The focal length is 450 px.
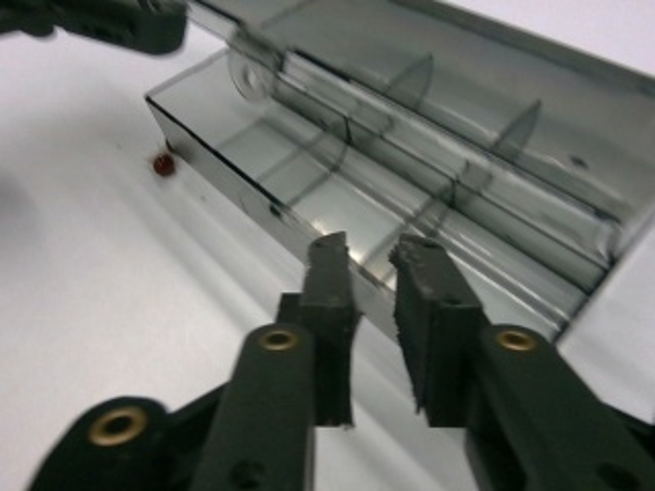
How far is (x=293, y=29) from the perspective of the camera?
0.22m

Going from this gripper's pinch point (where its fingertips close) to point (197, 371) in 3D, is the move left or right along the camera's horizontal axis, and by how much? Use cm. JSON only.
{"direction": "left", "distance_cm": 5.9}

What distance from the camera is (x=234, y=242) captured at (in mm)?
199

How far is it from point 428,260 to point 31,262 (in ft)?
0.65

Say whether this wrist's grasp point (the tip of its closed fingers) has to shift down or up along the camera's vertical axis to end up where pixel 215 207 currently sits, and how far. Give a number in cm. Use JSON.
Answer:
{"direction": "up", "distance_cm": 2.4}

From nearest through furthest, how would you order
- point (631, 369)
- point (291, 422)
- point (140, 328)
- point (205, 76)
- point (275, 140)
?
point (291, 422) < point (631, 369) < point (140, 328) < point (205, 76) < point (275, 140)

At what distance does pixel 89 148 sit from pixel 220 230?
0.11 metres

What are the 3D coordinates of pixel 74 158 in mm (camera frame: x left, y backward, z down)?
(139, -247, -48)

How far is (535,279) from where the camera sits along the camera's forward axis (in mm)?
168

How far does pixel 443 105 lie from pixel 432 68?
0.062ft

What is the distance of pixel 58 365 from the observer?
0.17 metres

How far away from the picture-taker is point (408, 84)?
219 millimetres

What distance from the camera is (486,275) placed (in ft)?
0.57

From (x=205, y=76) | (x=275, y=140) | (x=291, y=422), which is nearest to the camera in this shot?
(x=291, y=422)

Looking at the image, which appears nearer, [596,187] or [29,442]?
[29,442]

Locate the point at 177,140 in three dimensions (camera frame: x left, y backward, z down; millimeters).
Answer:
(67, -198, -47)

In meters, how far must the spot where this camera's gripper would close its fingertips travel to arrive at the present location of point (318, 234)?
0.03

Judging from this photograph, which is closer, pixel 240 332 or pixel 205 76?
pixel 240 332

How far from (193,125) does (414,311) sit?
17.6 cm

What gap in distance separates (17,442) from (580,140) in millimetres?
248

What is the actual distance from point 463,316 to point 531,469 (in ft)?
0.08

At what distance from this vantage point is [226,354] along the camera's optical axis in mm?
169

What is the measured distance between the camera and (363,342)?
0.17 metres

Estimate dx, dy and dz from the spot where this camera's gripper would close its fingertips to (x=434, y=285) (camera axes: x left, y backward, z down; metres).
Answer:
(-0.008, 0.035, 0.001)

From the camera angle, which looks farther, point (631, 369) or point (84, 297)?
point (84, 297)

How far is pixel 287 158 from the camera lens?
0.22 meters

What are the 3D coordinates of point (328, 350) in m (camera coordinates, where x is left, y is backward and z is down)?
(0.000, -0.073, 0.017)
